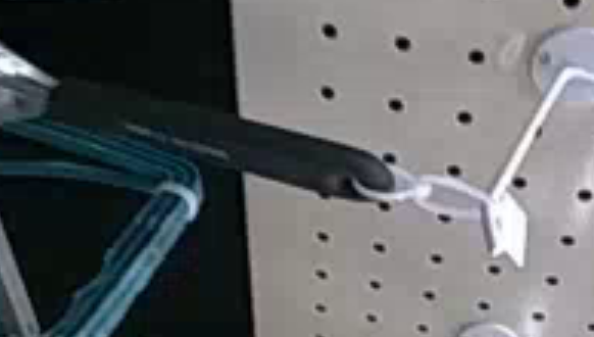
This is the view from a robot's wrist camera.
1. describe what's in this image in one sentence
A tool with a black handle is hanging by a pale loop from a white hook on a perforated panel, with a teal ribbed object at the left against a dark background.
2. Depth of the spot at <304, 170> from the viewer, in inches?
Around 8.2 inches.
3. Please tell me the depth of the spot at <166, 298> as seen from the camera. Report lengths in inches.
Around 18.2 inches.
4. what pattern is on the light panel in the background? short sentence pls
It has rows of small, dark round holes.
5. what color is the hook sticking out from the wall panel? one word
White
